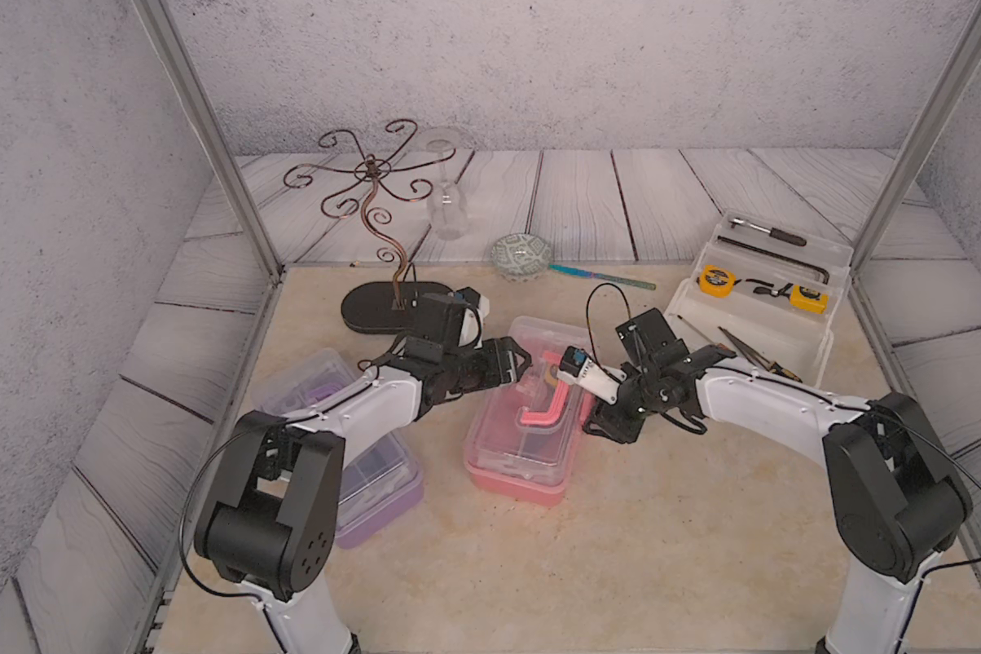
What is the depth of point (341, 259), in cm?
126.8
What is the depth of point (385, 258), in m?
1.057
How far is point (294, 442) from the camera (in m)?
0.524
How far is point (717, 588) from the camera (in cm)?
83.9
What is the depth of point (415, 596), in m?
0.835
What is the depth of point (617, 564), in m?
0.864
